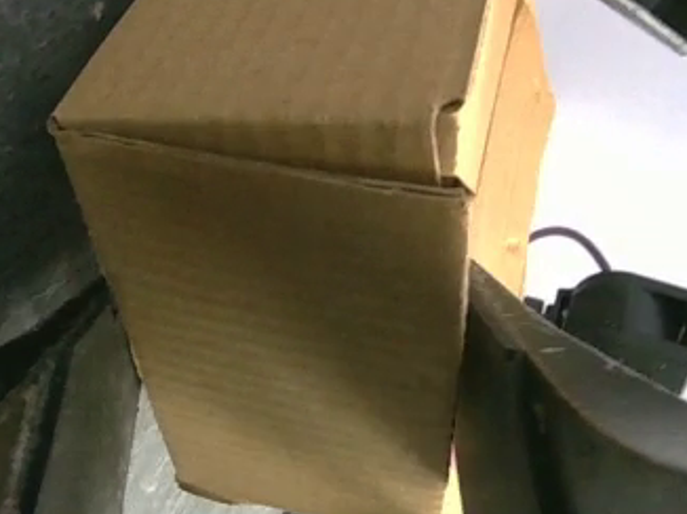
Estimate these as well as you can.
Which one is more distant from the lens: point (180,15) or point (293,428)?

point (293,428)

Which of point (325,506) or point (578,500) is the shorter distance from the camera?

point (578,500)

Q: distance between point (418,43) and point (578,500)?

5.3 cm

i need the depth for point (658,289)

49.0 cm

